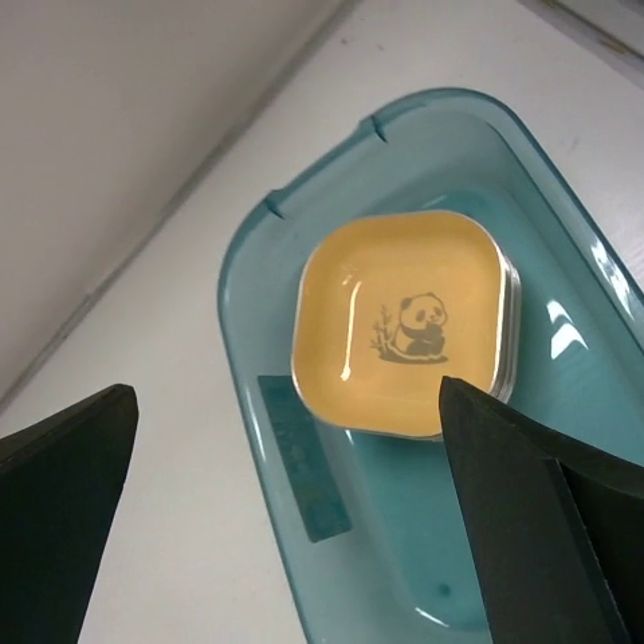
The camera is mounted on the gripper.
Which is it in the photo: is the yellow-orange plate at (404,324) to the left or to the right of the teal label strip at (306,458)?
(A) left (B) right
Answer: B
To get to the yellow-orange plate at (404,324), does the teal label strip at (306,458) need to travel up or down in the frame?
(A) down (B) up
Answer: B
